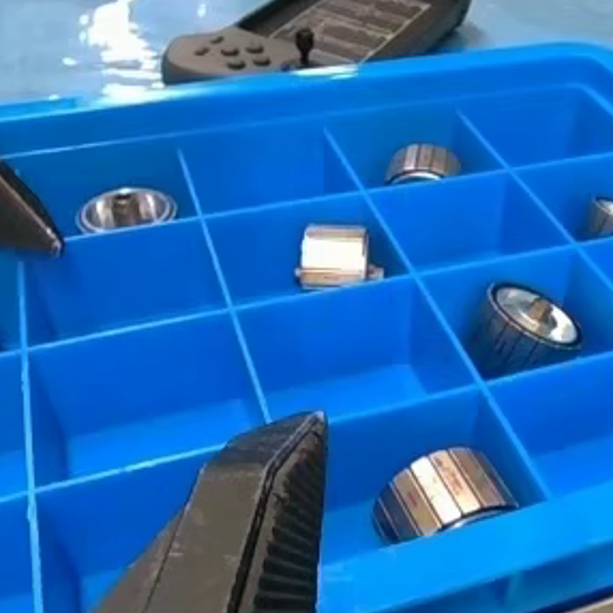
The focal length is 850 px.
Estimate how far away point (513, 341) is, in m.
0.252
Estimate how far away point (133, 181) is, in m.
0.304
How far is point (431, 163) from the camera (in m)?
0.307
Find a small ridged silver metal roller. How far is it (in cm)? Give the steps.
Pixel: (453, 487)
Edges: (373, 514), (497, 473)
Span in the image = sqrt((497 - 373)^2 + (514 - 473)^2) = 131 px
Actual span ≈ 3.1 cm
Distance = focal length * actual span / span in the image = 850 * 3.1 / 131 = 20.1 cm
